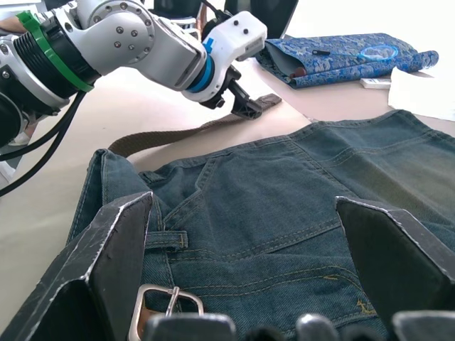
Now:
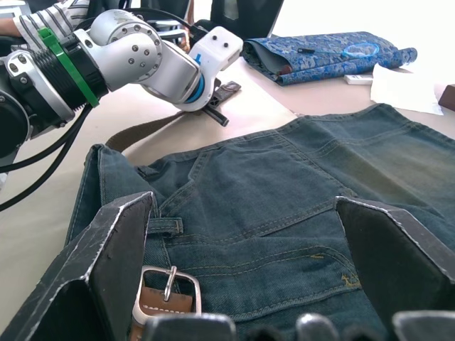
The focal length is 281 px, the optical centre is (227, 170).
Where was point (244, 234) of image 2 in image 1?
[252, 249]
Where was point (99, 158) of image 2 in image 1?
[102, 164]
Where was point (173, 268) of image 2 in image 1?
[176, 288]
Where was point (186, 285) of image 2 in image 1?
[189, 306]
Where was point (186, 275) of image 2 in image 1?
[189, 296]
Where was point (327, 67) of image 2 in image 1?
[342, 70]
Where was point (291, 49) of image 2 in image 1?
[305, 50]
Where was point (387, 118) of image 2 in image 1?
[405, 125]
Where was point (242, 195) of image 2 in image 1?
[251, 206]
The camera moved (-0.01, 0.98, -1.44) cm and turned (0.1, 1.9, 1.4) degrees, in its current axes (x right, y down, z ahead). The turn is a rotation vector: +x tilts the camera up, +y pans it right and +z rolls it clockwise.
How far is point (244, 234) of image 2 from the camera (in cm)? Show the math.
Same point in image 1: (252, 249)
Lens distortion: small
Without the rotation = (252, 249) rotated by (-0.1, -1.9, -1.4) degrees = (245, 249)
Disparity in y = 249 - 234 = 15 px
Pixels from centre = 249 - 170 = 79 px
Depth = (focal length * move down - pixels from centre * move ahead) / disparity = (281 * 0.98 - 79 * (-1.44)) / 15 = (275.38 - (-113.76)) / 15 = 389.14 / 15 = 25.9 cm
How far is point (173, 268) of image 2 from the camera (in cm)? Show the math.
Same point in image 1: (176, 288)
Lens distortion: small
Without the rotation = (176, 288) rotated by (-0.1, -1.9, -1.4) degrees = (169, 291)
Disparity in y = 291 - 268 = 23 px
Pixels from centre = 291 - 170 = 121 px
Depth = (focal length * move down - pixels from centre * move ahead) / disparity = (281 * 0.98 - 121 * (-1.44)) / 23 = (275.38 - (-174.24)) / 23 = 449.62 / 23 = 19.5 cm
